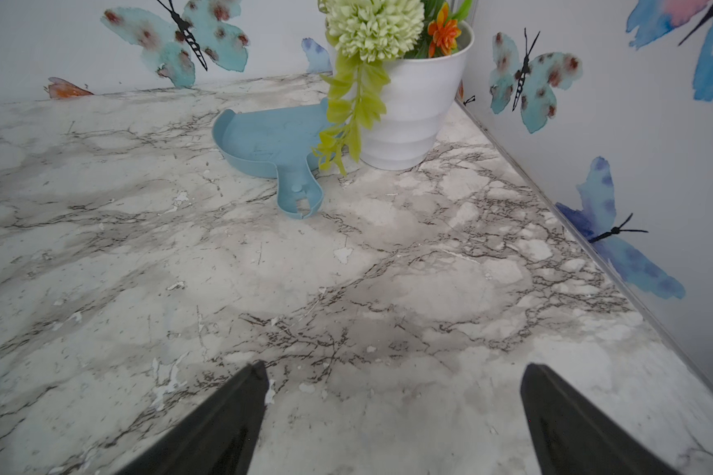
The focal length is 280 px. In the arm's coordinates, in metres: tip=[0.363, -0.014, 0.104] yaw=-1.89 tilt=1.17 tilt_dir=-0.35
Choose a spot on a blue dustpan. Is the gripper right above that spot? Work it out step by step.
Blue dustpan: pixel (269, 147)
Going straight down, the gripper lands at: (377, 425)
Offset right in the image ~ -0.127 m
Offset up in the image ~ 0.238 m
Image right, in the arm's axes = (cos(yaw), sin(yaw)) = (cos(-1.89), sin(-1.89)) = (-0.314, -0.949)
Image up, in the arm's axes = (-sin(yaw), cos(yaw)) = (0.949, -0.314)
Move = offset right * image right + offset up * image up = -0.127 * (-0.314, -0.949) + 0.238 * (0.949, -0.314) = (0.266, 0.046) m
Target = tip + move = (0.363, -0.014) + (0.266, 0.046) = (0.629, 0.032) m
Distance to move = sqrt(0.266**2 + 0.046**2) = 0.270 m
Lined up (within 0.02 m)? 0.270 >= 0.02, so no
